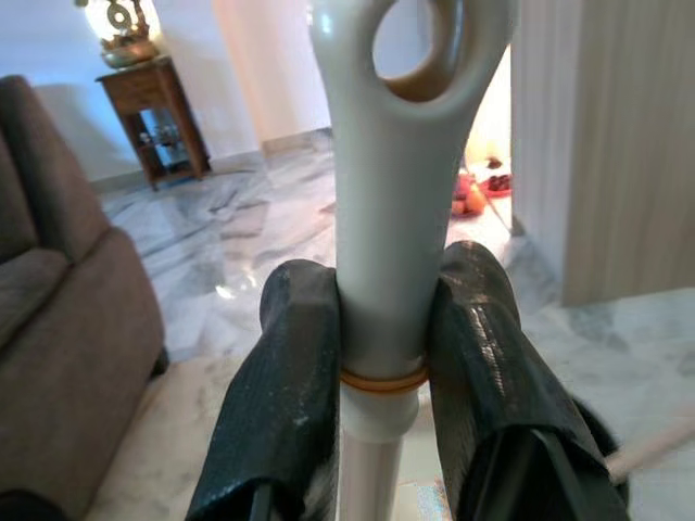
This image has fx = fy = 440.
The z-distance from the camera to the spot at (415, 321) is 85 mm.
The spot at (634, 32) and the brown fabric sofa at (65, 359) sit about 1223 mm from each other.
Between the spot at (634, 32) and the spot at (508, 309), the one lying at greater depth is the spot at (634, 32).
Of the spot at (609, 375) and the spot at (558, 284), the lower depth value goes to the spot at (609, 375).
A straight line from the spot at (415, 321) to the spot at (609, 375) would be 1029 mm long.
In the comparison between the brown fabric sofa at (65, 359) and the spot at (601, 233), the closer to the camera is the brown fabric sofa at (65, 359).
